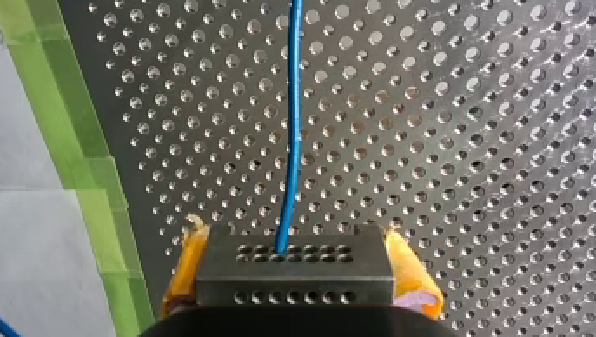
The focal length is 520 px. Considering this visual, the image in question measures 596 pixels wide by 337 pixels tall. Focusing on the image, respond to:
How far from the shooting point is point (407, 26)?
34.5 centimetres

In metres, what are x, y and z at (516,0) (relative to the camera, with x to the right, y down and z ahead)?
(0.136, -0.104, 0.332)

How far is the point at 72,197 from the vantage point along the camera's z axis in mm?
430

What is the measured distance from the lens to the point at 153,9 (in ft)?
1.18

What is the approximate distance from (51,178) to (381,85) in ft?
0.90

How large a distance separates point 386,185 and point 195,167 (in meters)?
0.15

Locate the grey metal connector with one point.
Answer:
(294, 264)

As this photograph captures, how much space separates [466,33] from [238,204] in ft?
0.68

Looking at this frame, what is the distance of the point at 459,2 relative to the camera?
1.103ft

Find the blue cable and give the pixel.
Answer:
(292, 113)

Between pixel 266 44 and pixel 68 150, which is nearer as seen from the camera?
pixel 266 44

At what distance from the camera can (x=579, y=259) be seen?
0.40m

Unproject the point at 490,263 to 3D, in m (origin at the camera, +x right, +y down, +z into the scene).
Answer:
(0.149, 0.073, 0.408)

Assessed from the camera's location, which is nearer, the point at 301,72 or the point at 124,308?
the point at 301,72

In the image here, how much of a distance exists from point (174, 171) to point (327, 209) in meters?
0.12

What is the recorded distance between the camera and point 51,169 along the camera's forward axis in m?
0.42

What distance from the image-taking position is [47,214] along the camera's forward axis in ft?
1.45

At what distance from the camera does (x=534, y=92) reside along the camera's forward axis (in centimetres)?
35.3
